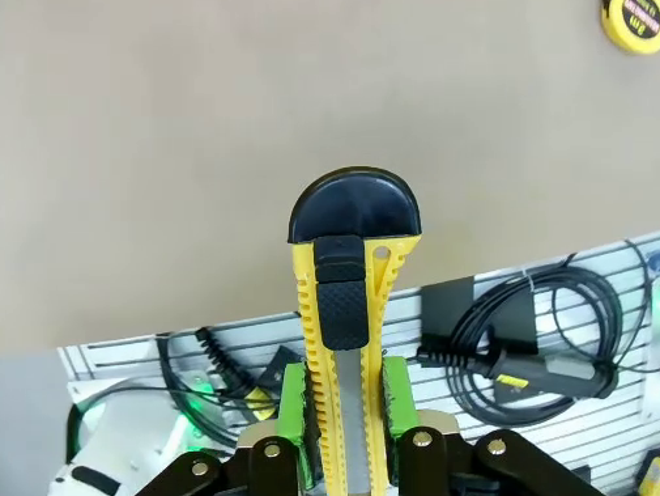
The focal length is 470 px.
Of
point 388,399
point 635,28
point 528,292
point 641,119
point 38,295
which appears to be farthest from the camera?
point 528,292

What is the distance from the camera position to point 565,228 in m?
0.354

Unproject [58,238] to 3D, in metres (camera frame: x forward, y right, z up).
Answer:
(0.393, -0.254, 0.008)

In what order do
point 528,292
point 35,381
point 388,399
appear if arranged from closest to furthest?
1. point 388,399
2. point 528,292
3. point 35,381

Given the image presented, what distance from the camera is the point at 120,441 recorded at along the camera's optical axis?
0.508 meters

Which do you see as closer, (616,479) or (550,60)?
(550,60)

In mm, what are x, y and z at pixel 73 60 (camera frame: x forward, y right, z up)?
(341, -218, 160)

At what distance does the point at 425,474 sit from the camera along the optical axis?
3.50 inches

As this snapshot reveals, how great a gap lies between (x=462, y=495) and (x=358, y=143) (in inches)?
11.29

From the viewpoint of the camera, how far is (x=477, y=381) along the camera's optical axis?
0.553 m

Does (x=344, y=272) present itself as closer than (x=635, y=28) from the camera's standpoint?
Yes

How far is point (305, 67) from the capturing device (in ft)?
1.093

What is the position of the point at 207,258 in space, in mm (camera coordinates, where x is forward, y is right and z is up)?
(386, -102, -9)

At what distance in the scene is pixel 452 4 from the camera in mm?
310

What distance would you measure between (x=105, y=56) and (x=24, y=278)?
23.8cm

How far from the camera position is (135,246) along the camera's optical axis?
0.388m

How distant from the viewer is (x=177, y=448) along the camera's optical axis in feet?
1.772

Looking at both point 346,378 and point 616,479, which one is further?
point 616,479

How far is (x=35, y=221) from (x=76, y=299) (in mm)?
85

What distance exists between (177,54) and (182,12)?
1.34 inches

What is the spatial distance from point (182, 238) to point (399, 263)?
0.963 ft

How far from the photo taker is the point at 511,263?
367 millimetres

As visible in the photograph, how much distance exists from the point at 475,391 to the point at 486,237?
0.889ft
